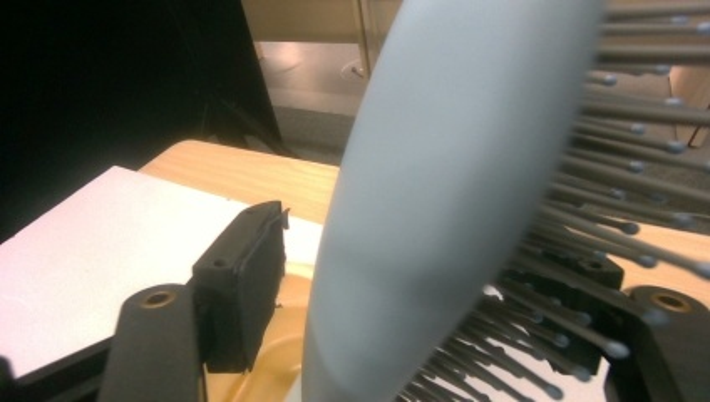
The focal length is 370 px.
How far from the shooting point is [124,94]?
3.753ft

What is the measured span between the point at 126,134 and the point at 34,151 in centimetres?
25.0

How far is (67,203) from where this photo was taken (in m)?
0.404

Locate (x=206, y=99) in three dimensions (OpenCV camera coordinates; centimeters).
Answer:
(-56.7, -38.9, 139.5)

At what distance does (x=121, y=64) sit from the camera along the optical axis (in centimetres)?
111.6

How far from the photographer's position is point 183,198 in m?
0.379

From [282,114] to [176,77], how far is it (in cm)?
69.3

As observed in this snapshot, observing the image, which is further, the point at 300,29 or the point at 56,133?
the point at 300,29

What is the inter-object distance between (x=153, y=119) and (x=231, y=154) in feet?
3.183

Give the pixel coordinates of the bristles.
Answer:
[586,252]

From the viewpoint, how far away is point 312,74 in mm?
2259

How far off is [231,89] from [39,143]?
0.606 meters

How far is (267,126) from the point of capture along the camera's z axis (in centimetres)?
142.8

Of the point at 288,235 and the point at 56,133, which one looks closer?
the point at 288,235

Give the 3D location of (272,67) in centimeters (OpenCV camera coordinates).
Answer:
(-55.0, -89.0, 243.0)

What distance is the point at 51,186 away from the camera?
3.340ft

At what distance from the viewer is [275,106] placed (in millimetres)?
2018

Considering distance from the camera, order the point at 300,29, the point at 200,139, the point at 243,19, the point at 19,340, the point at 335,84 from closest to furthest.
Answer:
the point at 19,340
the point at 243,19
the point at 200,139
the point at 300,29
the point at 335,84
